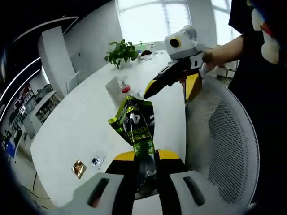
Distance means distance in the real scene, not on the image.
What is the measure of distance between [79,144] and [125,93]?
12.14 inches

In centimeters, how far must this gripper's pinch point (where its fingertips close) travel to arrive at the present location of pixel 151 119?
4.0

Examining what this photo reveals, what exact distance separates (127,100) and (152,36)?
2528 mm

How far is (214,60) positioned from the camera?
0.187 metres

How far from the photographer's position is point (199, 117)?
296 mm

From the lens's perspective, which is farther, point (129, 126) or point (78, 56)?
point (78, 56)

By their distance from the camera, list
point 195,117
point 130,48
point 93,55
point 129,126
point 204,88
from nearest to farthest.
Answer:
point 129,126 → point 204,88 → point 195,117 → point 130,48 → point 93,55

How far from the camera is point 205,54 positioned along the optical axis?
18.3 centimetres

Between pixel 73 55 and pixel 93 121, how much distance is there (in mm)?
3697

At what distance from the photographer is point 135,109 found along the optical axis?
13.0cm

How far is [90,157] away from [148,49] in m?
1.759

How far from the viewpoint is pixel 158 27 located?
1.727 meters

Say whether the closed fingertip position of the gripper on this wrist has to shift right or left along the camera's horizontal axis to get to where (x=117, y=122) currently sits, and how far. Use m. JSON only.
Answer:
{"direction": "left", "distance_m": 0.038}

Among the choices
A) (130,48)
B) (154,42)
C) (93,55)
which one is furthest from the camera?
(93,55)

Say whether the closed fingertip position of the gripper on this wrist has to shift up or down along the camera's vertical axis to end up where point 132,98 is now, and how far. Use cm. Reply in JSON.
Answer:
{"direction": "up", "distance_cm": 6.4}

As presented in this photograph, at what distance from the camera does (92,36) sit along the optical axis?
193.7 cm

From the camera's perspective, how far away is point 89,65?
263.0 cm

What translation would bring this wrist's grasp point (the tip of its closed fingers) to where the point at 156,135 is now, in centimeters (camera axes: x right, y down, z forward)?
(3.8, 4.7, 19.1)

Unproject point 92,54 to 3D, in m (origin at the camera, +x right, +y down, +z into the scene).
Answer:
(-1.686, -1.695, 2.354)

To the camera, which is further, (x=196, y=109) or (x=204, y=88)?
(x=196, y=109)

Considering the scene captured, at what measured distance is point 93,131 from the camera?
1.228 ft

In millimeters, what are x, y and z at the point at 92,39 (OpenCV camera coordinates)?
(-1613, -2089, 2009)

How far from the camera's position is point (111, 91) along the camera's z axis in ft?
0.843

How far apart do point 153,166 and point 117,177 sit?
0.051 m

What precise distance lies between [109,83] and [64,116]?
1.938 feet

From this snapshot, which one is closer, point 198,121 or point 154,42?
point 198,121

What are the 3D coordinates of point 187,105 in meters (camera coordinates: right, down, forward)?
(0.181, -0.006, 0.381)
